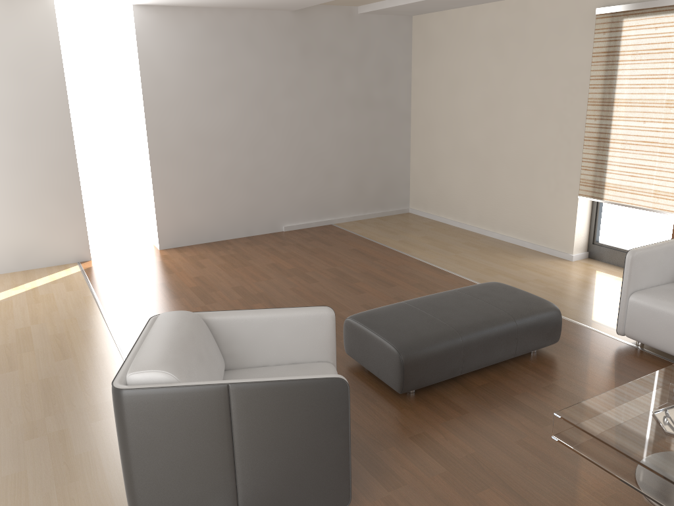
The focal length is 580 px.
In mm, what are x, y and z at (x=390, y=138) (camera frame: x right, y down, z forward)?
(698, -1494, 7593)

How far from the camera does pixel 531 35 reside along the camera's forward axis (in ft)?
18.9

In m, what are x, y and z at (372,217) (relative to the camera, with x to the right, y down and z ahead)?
(0.47, -0.47, 7.72)

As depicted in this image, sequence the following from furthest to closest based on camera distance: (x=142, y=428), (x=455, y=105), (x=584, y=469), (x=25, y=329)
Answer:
(x=455, y=105) > (x=25, y=329) > (x=584, y=469) > (x=142, y=428)

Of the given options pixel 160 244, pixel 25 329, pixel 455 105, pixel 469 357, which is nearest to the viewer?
pixel 469 357

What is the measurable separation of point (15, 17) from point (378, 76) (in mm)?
3965

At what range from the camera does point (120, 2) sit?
5614 mm

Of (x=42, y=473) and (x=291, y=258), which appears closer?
(x=42, y=473)

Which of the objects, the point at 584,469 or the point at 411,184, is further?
the point at 411,184

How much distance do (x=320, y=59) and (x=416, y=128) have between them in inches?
62.4

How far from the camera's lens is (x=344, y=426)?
2.30 m

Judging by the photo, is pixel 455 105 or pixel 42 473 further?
pixel 455 105

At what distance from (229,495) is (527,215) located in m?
4.76

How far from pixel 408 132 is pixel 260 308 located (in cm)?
393

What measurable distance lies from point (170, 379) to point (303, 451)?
59 centimetres

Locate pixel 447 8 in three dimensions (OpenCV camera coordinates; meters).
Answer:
(1.26, -2.78, 6.65)

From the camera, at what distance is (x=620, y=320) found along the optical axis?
3915 mm

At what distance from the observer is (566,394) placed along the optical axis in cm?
335

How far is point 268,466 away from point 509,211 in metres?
4.80

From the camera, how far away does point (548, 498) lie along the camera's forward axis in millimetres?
2526

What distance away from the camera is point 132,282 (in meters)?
5.39

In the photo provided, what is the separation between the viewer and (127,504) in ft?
8.35

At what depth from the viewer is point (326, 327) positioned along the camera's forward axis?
294 cm
